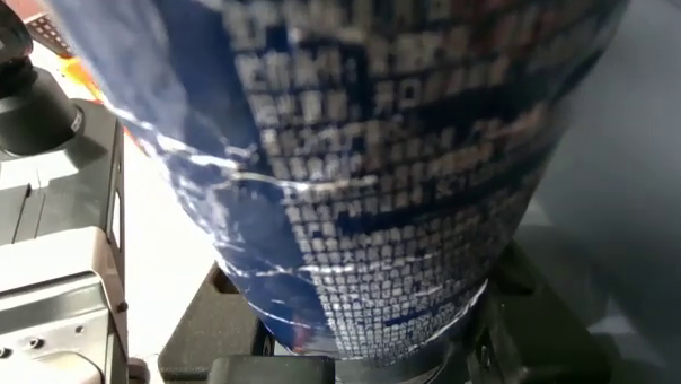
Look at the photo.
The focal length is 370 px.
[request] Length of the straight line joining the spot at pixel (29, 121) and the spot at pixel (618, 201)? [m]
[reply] 0.507 m
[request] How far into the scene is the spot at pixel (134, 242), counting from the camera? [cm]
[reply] 40.7 cm
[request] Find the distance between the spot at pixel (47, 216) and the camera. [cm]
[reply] 36.7 cm
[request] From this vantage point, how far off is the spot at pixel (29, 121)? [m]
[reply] 0.383 m
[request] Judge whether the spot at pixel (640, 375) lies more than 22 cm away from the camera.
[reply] no
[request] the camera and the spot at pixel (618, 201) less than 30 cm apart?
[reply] yes
